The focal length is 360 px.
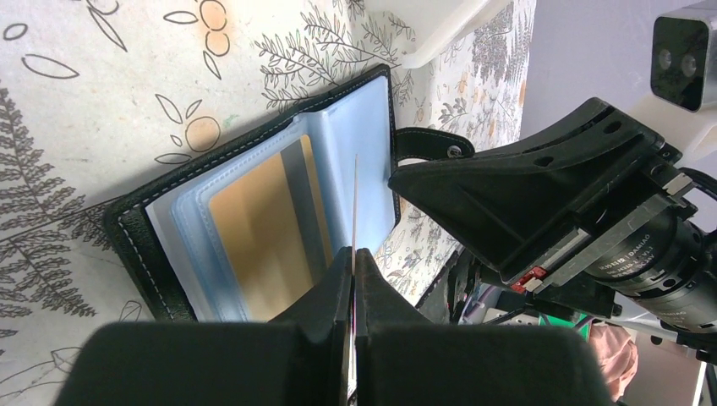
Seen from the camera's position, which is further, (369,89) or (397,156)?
(397,156)

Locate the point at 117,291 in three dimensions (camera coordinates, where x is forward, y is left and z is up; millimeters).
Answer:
(103, 69, -24)

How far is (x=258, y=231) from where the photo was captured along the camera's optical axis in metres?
0.125

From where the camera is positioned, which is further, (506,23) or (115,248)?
(506,23)

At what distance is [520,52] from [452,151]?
0.368m

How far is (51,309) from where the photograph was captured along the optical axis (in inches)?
3.54

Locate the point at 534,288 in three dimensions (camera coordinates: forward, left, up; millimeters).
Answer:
(199, -96, -45)

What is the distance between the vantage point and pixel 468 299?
452 mm

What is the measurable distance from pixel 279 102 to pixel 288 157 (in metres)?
0.025

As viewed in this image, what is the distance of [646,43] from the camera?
524 millimetres

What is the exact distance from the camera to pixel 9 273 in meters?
0.082

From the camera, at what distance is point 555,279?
7.64 inches

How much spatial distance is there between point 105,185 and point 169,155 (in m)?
0.019

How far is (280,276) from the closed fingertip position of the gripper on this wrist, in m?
0.031

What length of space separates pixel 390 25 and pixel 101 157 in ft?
0.527

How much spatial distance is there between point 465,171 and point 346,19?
96 millimetres

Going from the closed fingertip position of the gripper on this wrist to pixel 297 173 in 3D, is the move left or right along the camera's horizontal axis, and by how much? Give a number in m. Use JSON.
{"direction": "left", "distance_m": 0.022}

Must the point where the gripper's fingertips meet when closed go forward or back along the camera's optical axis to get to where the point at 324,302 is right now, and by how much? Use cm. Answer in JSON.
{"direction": "back", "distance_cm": 6.2}

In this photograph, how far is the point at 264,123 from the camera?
133 millimetres

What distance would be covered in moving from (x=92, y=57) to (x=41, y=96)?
0.048 ft

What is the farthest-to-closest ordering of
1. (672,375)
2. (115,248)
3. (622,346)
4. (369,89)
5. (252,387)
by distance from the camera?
1. (672,375)
2. (622,346)
3. (369,89)
4. (115,248)
5. (252,387)

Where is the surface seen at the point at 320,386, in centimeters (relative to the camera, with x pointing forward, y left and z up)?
(5.6, 0.6, -2.8)

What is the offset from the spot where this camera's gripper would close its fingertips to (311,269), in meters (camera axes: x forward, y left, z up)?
(0.010, 0.019, -0.009)

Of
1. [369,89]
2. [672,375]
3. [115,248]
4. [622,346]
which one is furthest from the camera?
[672,375]

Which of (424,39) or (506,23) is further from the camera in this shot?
(506,23)

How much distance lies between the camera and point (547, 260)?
190mm

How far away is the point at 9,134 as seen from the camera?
0.078 meters
